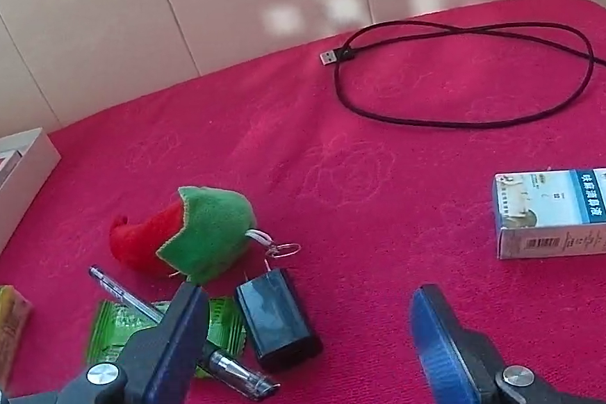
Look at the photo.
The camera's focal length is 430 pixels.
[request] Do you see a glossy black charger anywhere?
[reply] yes
